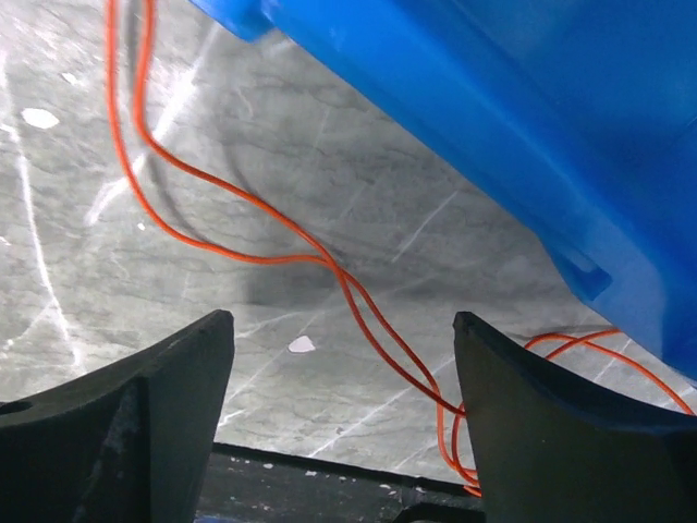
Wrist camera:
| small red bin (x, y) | Small red bin not found |
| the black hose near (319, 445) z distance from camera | Black hose not visible |
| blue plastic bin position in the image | (586, 163) |
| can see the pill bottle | No |
